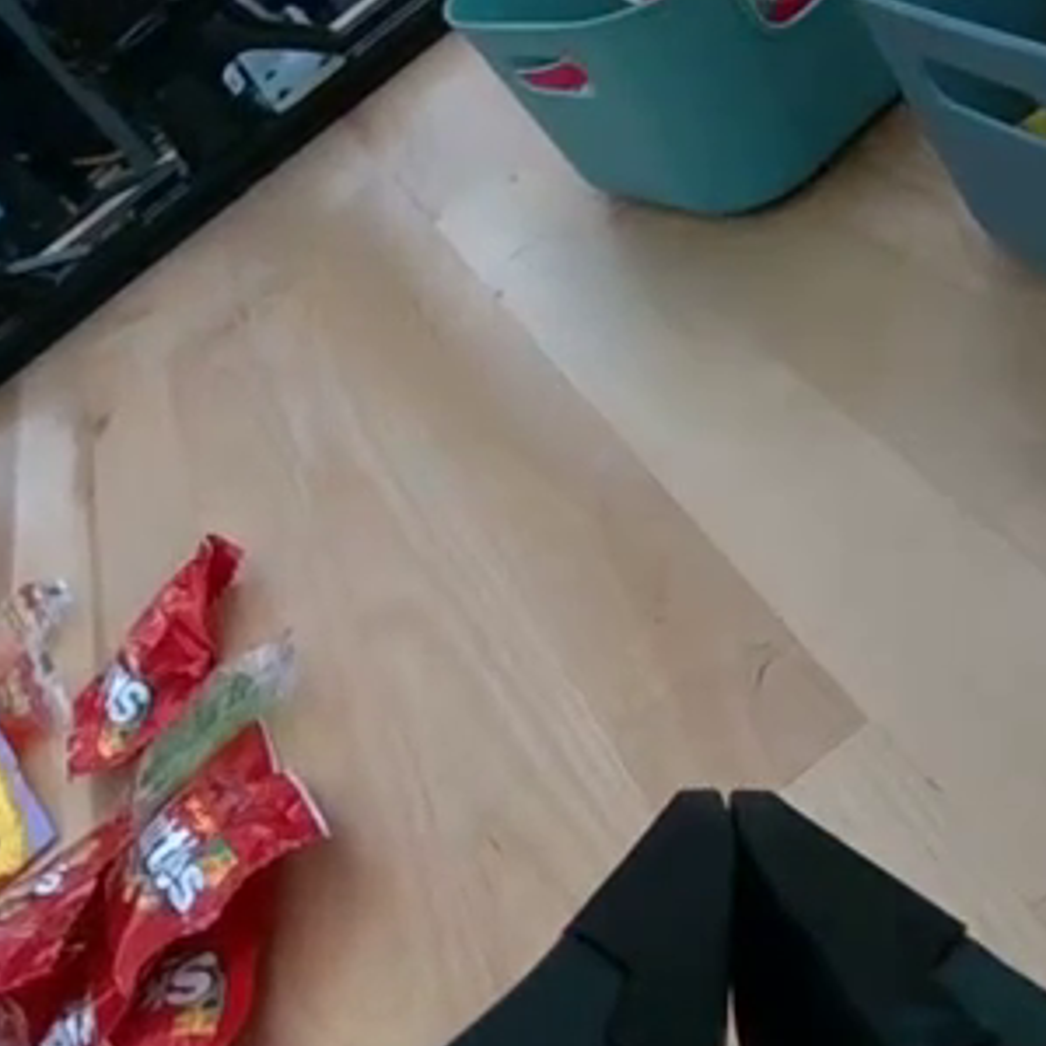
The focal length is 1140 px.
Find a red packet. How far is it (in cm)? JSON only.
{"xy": [131, 704], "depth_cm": 35.6}
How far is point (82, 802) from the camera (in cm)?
35.5
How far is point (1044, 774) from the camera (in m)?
0.205
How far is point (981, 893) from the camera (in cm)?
19.8
